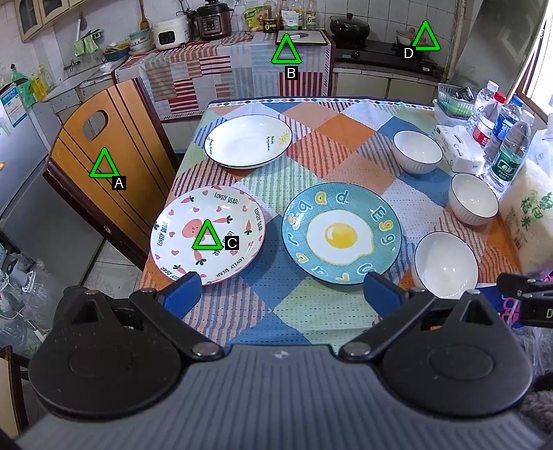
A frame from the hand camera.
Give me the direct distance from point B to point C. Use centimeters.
around 121.4cm
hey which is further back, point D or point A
point D
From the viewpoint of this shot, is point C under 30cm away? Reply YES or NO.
NO
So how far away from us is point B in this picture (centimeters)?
around 120.0cm
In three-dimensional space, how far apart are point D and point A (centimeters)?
around 205.1cm
